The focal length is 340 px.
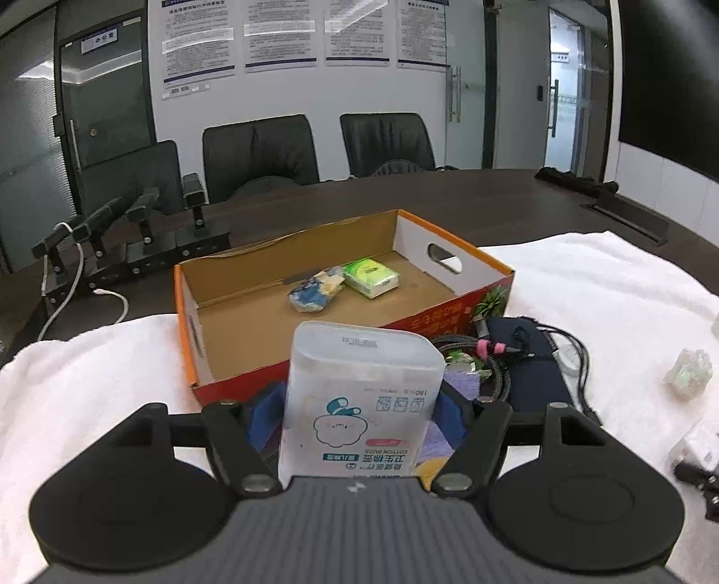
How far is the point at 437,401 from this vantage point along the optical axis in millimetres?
121

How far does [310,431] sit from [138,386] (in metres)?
0.270

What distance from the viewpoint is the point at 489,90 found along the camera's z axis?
2.837 metres

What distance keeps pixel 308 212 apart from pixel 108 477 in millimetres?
701

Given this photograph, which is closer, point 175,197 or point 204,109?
point 175,197

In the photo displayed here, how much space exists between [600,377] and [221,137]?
1.402m

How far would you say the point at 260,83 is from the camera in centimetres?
219.4

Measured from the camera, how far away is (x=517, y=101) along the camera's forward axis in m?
2.987

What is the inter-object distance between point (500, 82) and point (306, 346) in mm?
3916

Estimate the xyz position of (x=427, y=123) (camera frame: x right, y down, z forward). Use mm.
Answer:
(651, -1715, 2852)

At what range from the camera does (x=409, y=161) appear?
160.6 cm

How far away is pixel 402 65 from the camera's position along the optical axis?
2479 millimetres

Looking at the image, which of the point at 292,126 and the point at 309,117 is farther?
the point at 309,117

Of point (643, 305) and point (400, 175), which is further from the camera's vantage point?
point (400, 175)

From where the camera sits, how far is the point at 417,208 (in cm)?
71.8

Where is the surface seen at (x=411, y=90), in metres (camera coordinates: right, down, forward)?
(0.478, -1.953, 2.633)

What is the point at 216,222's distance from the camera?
55.3 centimetres
